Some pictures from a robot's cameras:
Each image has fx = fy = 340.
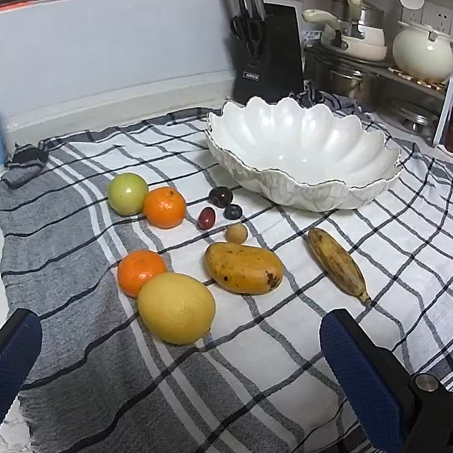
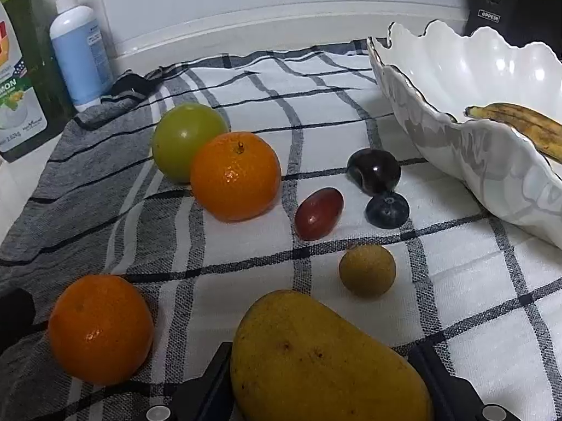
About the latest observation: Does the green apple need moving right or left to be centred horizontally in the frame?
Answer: right
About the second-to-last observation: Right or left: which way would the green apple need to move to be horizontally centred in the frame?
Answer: right
